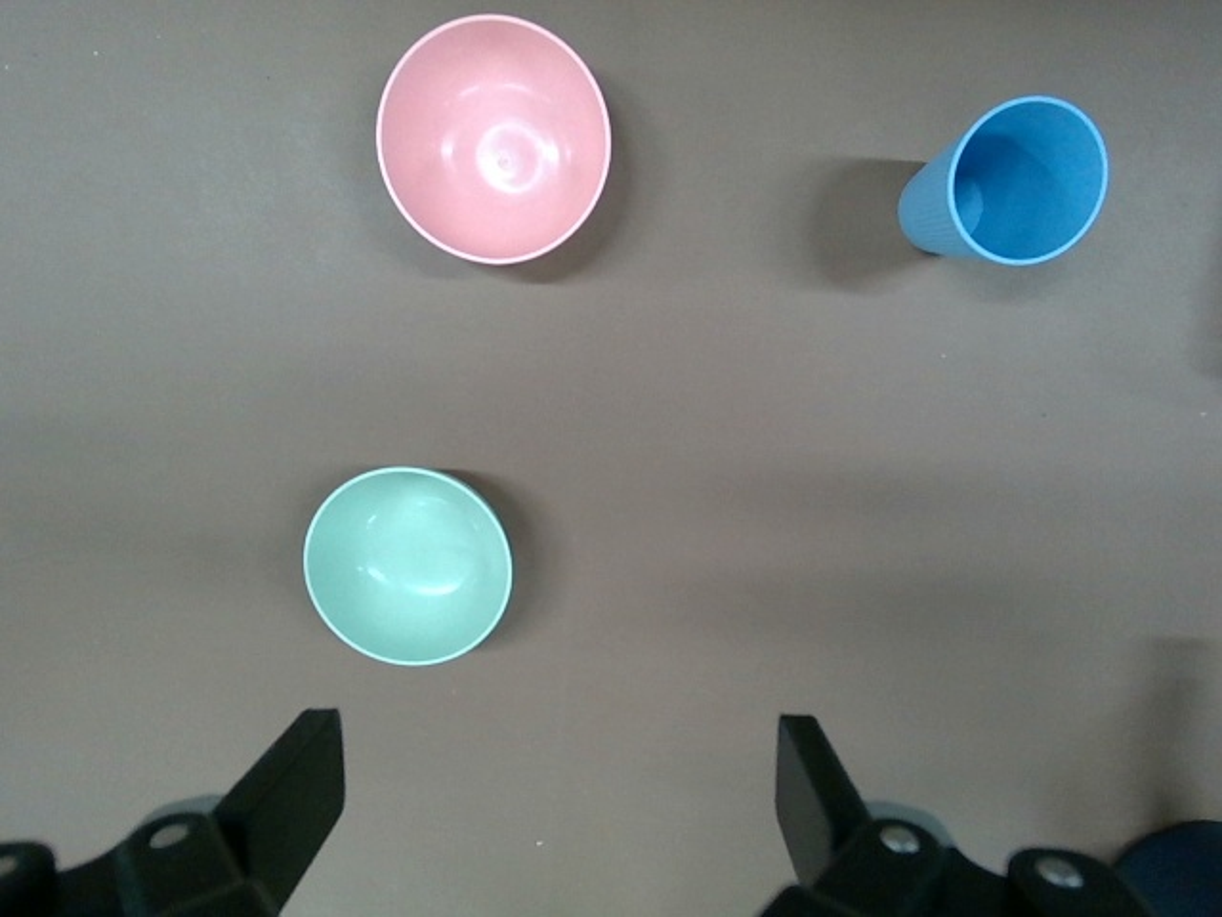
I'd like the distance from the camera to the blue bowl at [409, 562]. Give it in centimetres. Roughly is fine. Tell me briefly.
The camera sees the blue bowl at [409, 562] at a depth of 52 centimetres.
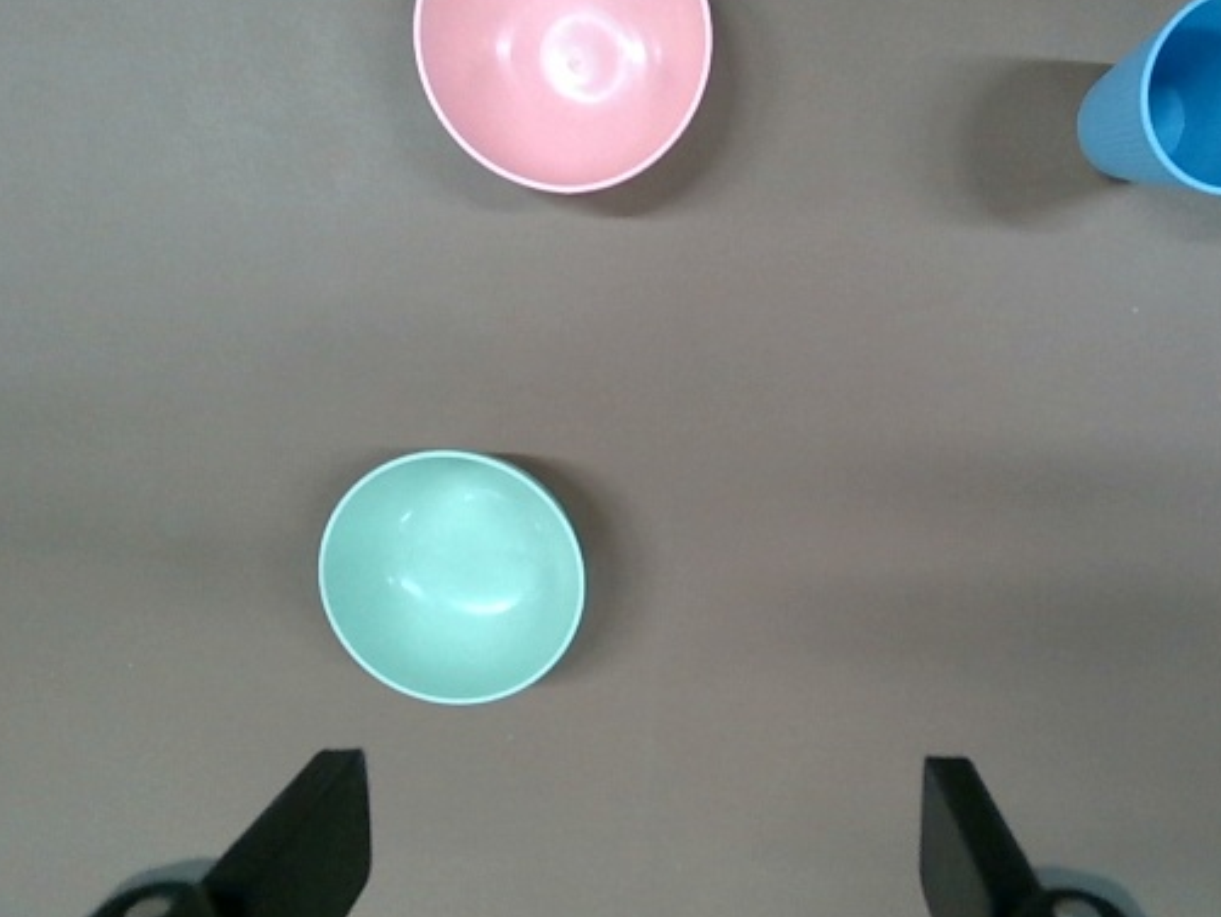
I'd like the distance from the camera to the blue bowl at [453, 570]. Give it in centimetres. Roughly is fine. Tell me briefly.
The camera sees the blue bowl at [453, 570] at a depth of 52 centimetres.
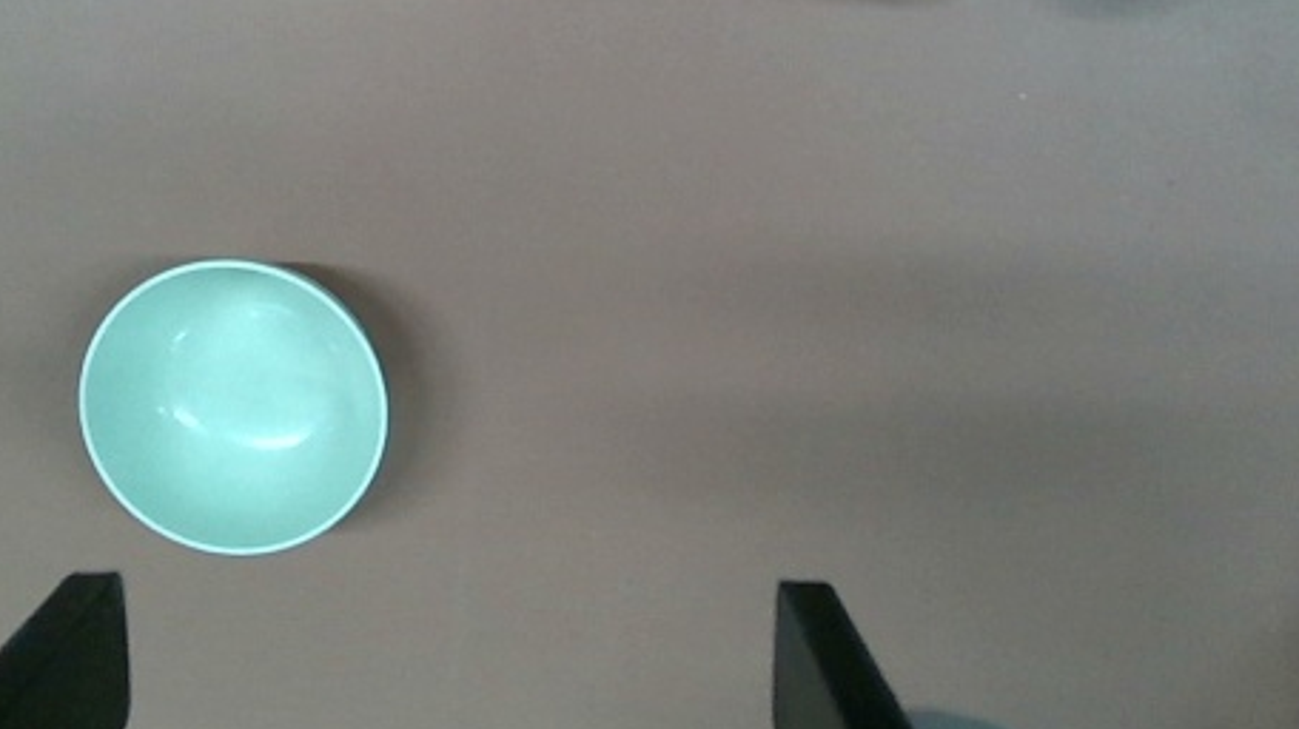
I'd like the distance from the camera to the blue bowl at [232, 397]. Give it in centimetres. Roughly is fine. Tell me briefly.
The camera sees the blue bowl at [232, 397] at a depth of 53 centimetres.
